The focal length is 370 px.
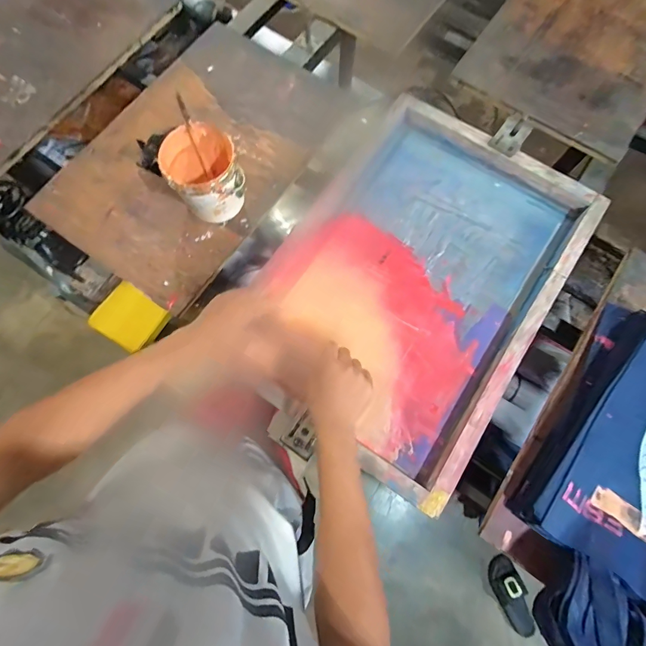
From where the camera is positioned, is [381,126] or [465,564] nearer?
[381,126]

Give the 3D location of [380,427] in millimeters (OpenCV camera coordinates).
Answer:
(95, 174, 607)

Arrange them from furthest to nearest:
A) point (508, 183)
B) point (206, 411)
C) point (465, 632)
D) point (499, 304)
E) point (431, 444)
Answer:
1. point (465, 632)
2. point (508, 183)
3. point (499, 304)
4. point (431, 444)
5. point (206, 411)

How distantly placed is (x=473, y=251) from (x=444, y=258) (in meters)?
0.061

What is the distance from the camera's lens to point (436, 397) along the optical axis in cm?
61.5

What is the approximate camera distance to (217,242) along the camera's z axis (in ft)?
2.341

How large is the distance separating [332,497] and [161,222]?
1.964 feet

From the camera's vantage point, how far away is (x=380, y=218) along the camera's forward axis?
0.708 m

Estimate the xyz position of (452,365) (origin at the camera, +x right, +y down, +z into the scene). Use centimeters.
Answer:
(22.4, 7.3, 63.4)

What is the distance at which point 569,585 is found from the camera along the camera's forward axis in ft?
1.576

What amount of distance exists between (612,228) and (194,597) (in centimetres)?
214.0

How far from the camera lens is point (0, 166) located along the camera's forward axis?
2.549 feet

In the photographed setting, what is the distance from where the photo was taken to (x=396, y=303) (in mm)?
670

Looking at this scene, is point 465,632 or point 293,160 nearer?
point 293,160

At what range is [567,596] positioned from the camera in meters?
0.476

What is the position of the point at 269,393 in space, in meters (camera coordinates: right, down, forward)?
(-0.083, 0.110, 0.567)

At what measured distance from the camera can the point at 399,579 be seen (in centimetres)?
142.4

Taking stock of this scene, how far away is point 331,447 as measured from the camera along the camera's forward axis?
457 millimetres

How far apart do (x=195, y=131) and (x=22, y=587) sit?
640 millimetres

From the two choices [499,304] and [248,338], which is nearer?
[248,338]

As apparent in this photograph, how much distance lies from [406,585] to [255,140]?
160.7cm

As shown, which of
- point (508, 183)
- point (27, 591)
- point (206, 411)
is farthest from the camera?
point (508, 183)

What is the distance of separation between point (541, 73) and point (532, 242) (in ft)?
1.381
